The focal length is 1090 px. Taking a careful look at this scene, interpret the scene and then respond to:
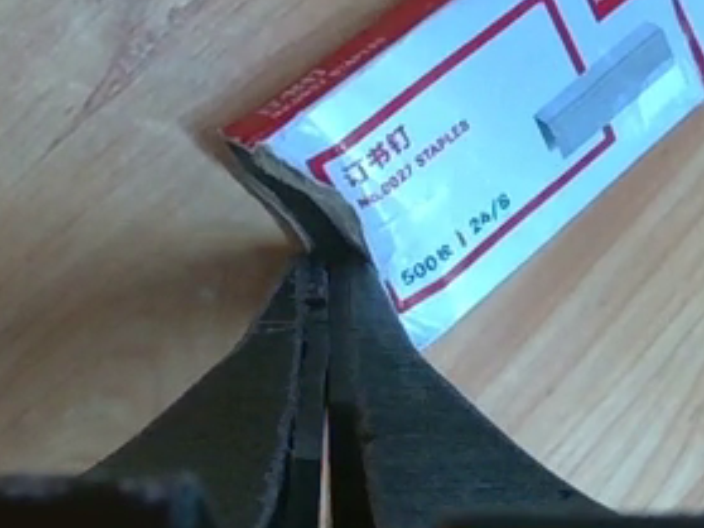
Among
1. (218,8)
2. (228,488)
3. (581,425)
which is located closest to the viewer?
(228,488)

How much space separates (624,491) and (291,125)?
9.9 cm

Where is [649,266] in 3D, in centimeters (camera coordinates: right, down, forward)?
(5.0, 0.0, 18.6)

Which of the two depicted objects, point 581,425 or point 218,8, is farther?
point 581,425

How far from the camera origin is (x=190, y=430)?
3.51 inches

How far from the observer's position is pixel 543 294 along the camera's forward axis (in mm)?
176

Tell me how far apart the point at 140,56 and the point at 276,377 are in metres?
0.05

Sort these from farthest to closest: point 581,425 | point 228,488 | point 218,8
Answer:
point 581,425
point 218,8
point 228,488

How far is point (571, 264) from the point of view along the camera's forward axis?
178 millimetres

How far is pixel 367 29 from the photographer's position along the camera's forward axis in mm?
148

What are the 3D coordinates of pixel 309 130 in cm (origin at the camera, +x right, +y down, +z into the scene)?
(-0.5, -1.7, 13.7)

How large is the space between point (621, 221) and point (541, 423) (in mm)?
36

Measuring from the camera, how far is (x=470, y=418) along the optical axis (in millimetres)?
93

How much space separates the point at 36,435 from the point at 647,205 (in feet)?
0.34

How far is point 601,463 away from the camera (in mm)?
192

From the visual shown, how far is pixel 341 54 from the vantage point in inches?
5.72

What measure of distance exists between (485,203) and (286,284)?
0.108 ft

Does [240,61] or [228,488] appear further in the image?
[240,61]

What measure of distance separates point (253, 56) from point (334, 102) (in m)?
0.01

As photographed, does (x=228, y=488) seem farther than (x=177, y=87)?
No

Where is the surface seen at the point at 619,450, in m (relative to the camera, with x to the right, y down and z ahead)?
(0.046, 0.032, 0.193)

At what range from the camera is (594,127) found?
0.509 ft

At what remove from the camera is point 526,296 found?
0.573 feet
